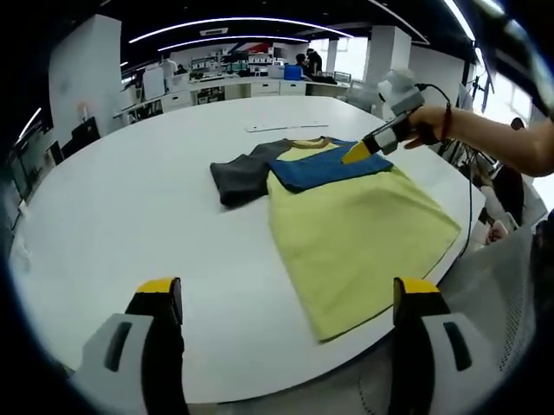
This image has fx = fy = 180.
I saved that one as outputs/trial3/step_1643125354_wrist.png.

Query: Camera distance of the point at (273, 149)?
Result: The distance from the camera to the point at (273, 149) is 16.6in.
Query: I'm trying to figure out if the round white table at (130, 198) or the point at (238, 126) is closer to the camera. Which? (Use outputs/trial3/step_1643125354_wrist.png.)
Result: Of the round white table at (130, 198) and the point at (238, 126), the shallower in depth is the round white table at (130, 198).
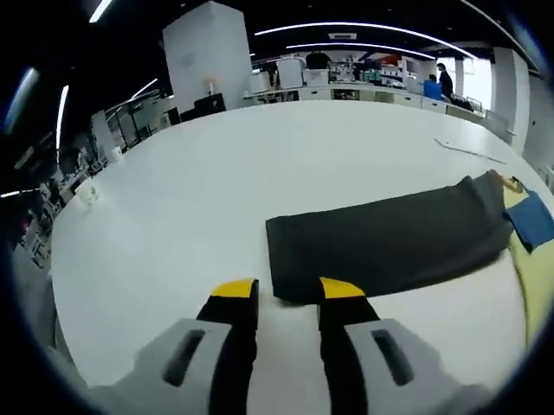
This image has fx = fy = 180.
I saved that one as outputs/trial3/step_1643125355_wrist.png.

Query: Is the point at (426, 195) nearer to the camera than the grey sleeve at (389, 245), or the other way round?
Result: Depth-wise, of the grey sleeve at (389, 245) and the point at (426, 195), the nearer is the grey sleeve at (389, 245).
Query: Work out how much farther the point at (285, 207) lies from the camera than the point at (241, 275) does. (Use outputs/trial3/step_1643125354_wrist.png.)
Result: Compared with the point at (241, 275), the point at (285, 207) is farther from the lens by 3.2in.
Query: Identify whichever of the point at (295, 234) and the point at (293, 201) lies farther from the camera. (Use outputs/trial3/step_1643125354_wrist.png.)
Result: In terms of distance to the camera, between the point at (295, 234) and the point at (293, 201) the larger belongs to the point at (293, 201).
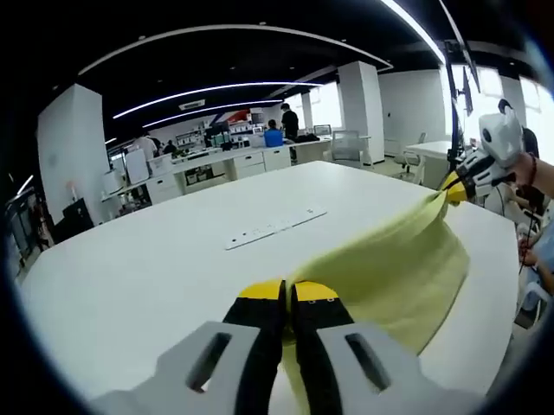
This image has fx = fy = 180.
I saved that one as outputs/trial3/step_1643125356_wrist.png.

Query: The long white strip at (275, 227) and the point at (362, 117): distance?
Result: Measured in 3D, the distance from the long white strip at (275, 227) to the point at (362, 117) is 163.8in.
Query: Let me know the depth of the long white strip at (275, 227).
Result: From where the picture was taken, the long white strip at (275, 227) is about 18.4in away.
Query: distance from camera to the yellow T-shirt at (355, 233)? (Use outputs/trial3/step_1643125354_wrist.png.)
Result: The range from the camera to the yellow T-shirt at (355, 233) is 10.0in.
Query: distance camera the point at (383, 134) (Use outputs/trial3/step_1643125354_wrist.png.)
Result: The estimated depth of the point at (383, 134) from the camera is 9.8in.
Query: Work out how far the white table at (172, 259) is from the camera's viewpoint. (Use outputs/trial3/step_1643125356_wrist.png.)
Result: The image puts the white table at (172, 259) at a depth of 14.7in.
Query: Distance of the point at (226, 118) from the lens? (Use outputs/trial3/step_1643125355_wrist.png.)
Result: Relative to the camera, the point at (226, 118) sits at a depth of 30.8in.
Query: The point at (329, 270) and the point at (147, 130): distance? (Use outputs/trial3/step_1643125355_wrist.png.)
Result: Straight-line distance, the point at (329, 270) to the point at (147, 130): 205.6in.
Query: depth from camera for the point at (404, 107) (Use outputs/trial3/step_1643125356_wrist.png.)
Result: The estimated depth of the point at (404, 107) from the camera is 132.5in.
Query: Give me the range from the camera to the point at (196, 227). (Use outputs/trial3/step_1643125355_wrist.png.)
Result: The estimated depth of the point at (196, 227) from the camera is 8.2in.
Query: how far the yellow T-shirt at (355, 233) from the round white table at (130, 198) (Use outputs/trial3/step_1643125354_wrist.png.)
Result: The actual distance between the yellow T-shirt at (355, 233) and the round white table at (130, 198) is close to 17.3in.
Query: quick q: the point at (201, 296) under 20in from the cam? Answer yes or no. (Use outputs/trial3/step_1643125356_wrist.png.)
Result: Yes
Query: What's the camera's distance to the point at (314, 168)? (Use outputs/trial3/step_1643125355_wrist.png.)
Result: Looking through the camera, the point at (314, 168) is about 10.9in away.
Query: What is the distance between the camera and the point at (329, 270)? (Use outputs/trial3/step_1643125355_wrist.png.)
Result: The camera is separated from the point at (329, 270) by 5.4in.
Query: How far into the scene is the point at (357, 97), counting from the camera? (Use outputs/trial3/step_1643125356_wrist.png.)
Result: In camera coordinates, the point at (357, 97) has a depth of 137.1in.
